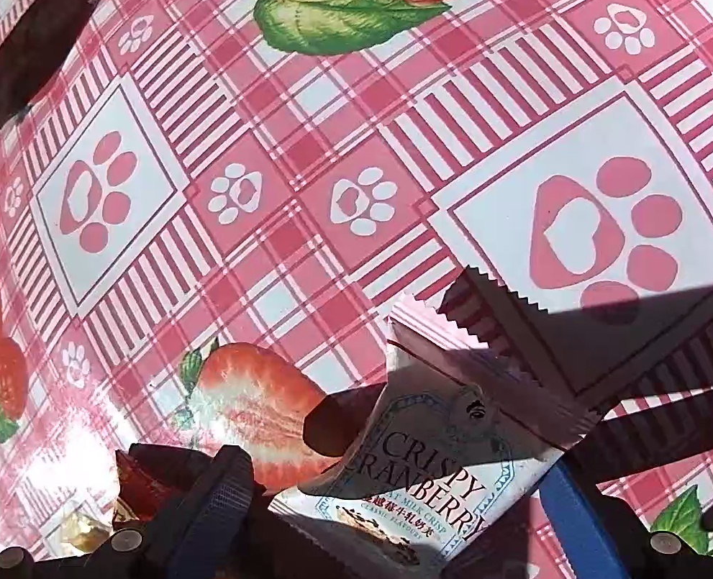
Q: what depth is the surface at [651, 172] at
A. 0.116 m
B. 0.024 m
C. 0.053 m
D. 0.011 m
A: A
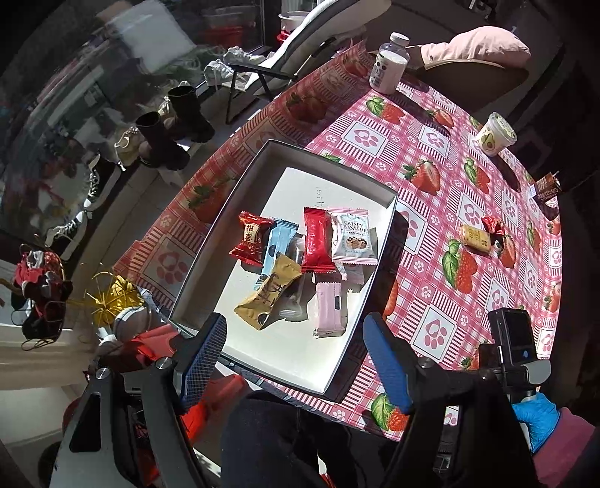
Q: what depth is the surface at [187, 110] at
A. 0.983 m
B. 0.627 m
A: B
